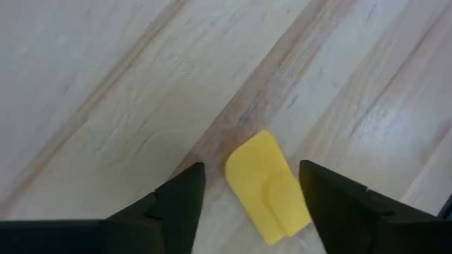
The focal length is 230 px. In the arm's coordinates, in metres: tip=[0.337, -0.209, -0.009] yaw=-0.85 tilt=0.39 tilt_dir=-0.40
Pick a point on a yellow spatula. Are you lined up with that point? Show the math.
Yellow spatula: pixel (267, 190)
Spot straight below the gripper: (249, 169)
Gap right in the picture ≈ 0.005 m
Gap up in the picture ≈ -0.008 m
Picture right, in the arm's axes = (cos(yaw), sin(yaw)) = (cos(-0.85), sin(-0.85)) = (0.660, -0.751)
Picture up, in the arm's axes = (-sin(yaw), cos(yaw)) = (0.751, 0.660)
Move = gap right * picture right + gap up * picture up = 0.005 * (0.660, -0.751) + (-0.008) * (0.751, 0.660) = (-0.003, -0.009) m
Goal = tip + move = (0.337, -0.209) + (-0.003, -0.009) = (0.334, -0.218) m
Length of the move = sqrt((-0.003)^2 + (-0.009)^2) = 0.009 m
Lined up (within 0.02 m)? 0.009 < 0.02, so yes
